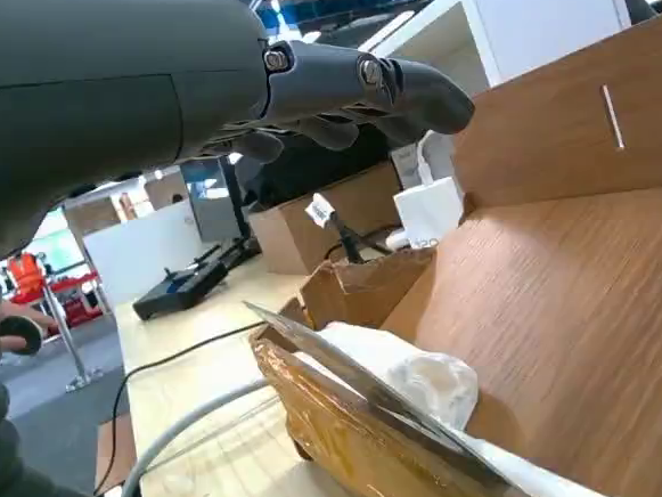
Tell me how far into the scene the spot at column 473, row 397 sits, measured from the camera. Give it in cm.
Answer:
Roughly 16.7 cm.
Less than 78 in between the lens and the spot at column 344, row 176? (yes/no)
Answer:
Yes.
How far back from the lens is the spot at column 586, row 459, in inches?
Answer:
The spot at column 586, row 459 sits about 4.9 in away.
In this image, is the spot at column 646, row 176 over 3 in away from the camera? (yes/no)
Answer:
Yes.
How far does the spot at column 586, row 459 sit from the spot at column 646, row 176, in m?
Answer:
Just about 0.119 m.
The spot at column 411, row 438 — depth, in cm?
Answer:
It's about 11.9 cm away.
